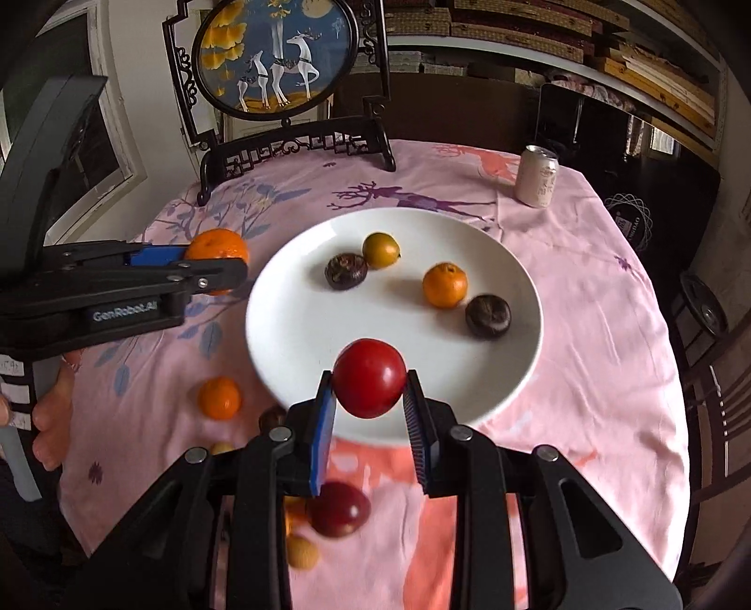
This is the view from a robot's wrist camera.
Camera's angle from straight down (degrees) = 41
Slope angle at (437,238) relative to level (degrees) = 32
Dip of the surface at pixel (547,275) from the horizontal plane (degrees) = 0
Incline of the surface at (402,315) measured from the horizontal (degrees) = 0
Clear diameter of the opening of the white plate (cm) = 24.3
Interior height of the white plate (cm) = 2.8
